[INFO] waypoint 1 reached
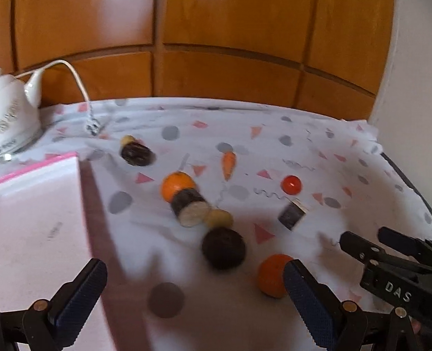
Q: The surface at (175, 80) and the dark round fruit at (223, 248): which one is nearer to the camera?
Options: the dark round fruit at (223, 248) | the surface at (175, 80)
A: the dark round fruit at (223, 248)
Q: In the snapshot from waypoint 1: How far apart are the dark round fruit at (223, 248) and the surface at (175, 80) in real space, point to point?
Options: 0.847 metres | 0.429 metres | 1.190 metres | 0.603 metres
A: 0.429 metres
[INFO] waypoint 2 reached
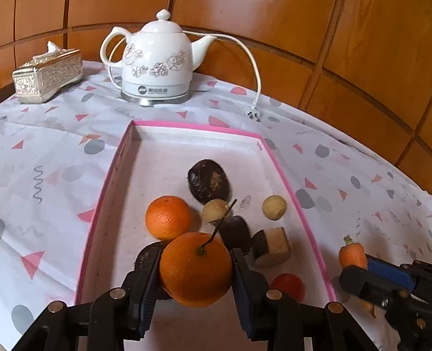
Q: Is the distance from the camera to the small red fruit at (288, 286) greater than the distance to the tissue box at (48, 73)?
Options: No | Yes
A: No
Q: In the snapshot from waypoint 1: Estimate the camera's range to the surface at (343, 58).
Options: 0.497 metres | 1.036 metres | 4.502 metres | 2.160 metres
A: 0.497 metres
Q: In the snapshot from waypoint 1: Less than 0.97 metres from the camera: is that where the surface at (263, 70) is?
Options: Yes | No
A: Yes
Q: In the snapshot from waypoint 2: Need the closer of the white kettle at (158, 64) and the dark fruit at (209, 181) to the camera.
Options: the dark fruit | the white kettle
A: the dark fruit
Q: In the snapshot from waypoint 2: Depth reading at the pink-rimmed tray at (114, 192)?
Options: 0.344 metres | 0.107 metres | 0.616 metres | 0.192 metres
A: 0.192 metres
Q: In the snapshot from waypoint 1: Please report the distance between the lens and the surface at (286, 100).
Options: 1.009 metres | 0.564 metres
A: 0.564 metres
